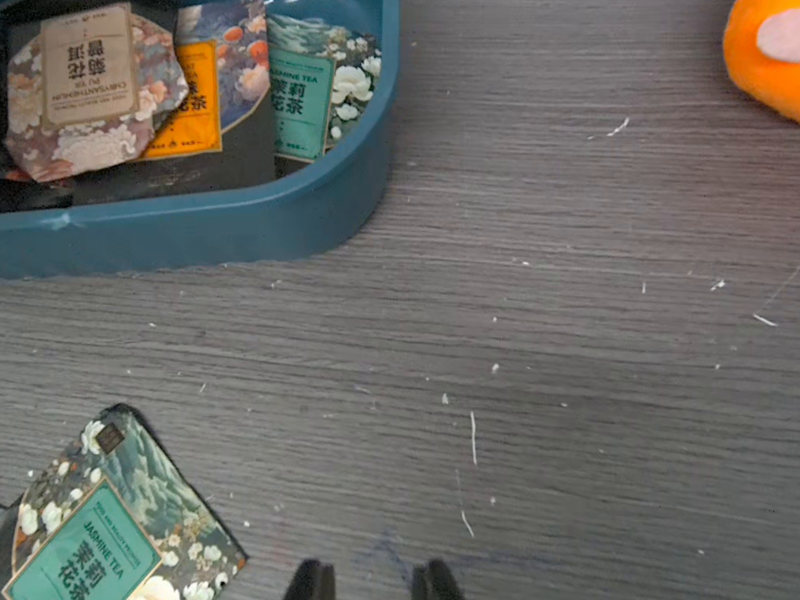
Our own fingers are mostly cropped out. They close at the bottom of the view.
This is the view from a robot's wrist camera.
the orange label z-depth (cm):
20.9
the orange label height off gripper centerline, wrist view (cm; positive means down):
-4.5
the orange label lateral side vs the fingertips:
left
